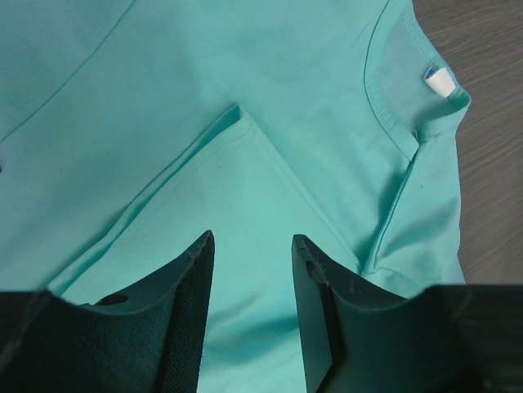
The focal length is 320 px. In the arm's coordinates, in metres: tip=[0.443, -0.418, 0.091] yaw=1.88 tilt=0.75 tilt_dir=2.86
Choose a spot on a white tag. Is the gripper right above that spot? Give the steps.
White tag: at (440, 81)
Spot straight below the gripper: (208, 202)
Error right in the picture: about 0.192 m
Error up in the picture: about 0.079 m
Picture right, in the arm's axes = (cos(yaw), sin(yaw)) = (cos(1.88), sin(1.88)) = (-0.304, 0.953)
Picture up, in the arm's axes = (-sin(yaw), cos(yaw)) = (-0.953, -0.304)
Move = error right * picture right + error up * picture up = 0.192 * (-0.304, 0.953) + 0.079 * (-0.953, -0.304) = (-0.134, 0.159) m
Target = tip + move = (0.443, -0.418) + (-0.134, 0.159) = (0.309, -0.259) m
Length of the move = sqrt((-0.134)^2 + 0.159^2) = 0.208 m
Lined up (within 0.02 m)? 0.208 >= 0.02, so no
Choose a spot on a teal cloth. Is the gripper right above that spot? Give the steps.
Teal cloth: at (333, 151)
Spot straight below the gripper: (208, 202)
Error right in the picture: about 0.097 m
Error up in the picture: about 0.027 m
Picture right, in the arm's axes = (cos(yaw), sin(yaw)) = (cos(1.88), sin(1.88)) = (-0.304, 0.953)
Picture up, in the arm's axes = (-sin(yaw), cos(yaw)) = (-0.953, -0.304)
Move = error right * picture right + error up * picture up = 0.097 * (-0.304, 0.953) + 0.027 * (-0.953, -0.304) = (-0.055, 0.084) m
Target = tip + move = (0.443, -0.418) + (-0.055, 0.084) = (0.388, -0.334) m
Length of the move = sqrt((-0.055)^2 + 0.084^2) = 0.100 m
Lined up (within 0.02 m)? 0.100 >= 0.02, so no
